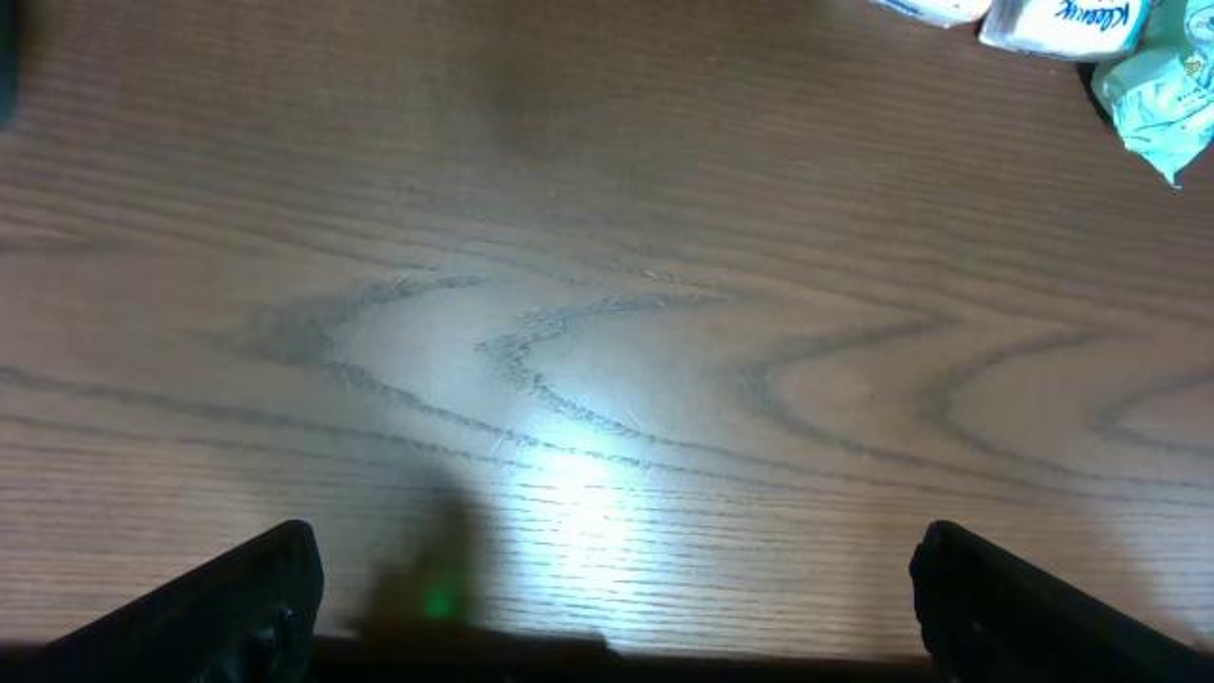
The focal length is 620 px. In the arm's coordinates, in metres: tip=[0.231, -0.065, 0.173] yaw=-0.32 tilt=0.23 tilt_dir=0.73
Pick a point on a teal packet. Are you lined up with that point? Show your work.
Teal packet: pixel (1152, 84)
Spot straight below the gripper: (560, 315)
Error right in the picture ~ 0.236 m
Error up in the picture ~ 0.097 m
Picture right, in the arm's axes = (cos(yaw), sin(yaw)) = (cos(-0.32), sin(-0.32)) = (0.949, -0.315)
Picture up, in the arm's axes = (-sin(yaw), cos(yaw)) = (0.315, 0.949)
Move = error right * picture right + error up * picture up = 0.236 * (0.949, -0.315) + 0.097 * (0.315, 0.949) = (0.255, 0.018) m
Goal = tip + move = (0.231, -0.065) + (0.255, 0.018) = (0.486, -0.047) m
Length of the move = sqrt(0.255**2 + 0.018**2) = 0.256 m
Lined up (within 0.02 m)? 0.256 >= 0.02, so no
